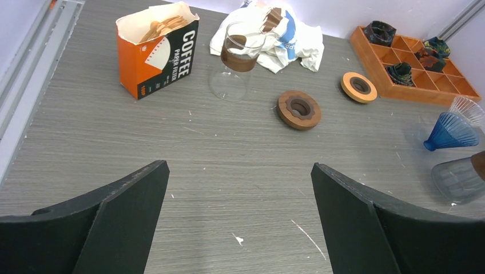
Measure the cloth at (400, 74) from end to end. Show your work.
Actual span ≈ 5.7 cm
Opposite edges: (390, 76), (411, 73)
Apparent span = √((411 − 390)² + (76 − 73)²) = 21 px
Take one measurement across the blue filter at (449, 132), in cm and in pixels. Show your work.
Actual span ≈ 8.1 cm
Opposite edges: (447, 112), (452, 147)
Apparent span = √((452 − 447)² + (147 − 112)²) = 35 px
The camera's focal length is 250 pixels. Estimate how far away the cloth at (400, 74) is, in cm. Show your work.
Depth = focal length × actual span / apparent span = 250 × 5.7 / 21 = 67.9 cm
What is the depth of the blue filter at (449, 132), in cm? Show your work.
Depth = focal length × actual span / apparent span = 250 × 8.1 / 35 = 57.9 cm
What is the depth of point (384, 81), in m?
0.668
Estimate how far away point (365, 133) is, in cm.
58.0
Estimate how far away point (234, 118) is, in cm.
49.7
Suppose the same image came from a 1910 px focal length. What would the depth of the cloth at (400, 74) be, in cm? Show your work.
Depth = focal length × actual span / apparent span = 1910 × 5.7 / 21 = 518.4 cm
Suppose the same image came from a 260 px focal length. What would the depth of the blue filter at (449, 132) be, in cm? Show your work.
Depth = focal length × actual span / apparent span = 260 × 8.1 / 35 = 60.2 cm
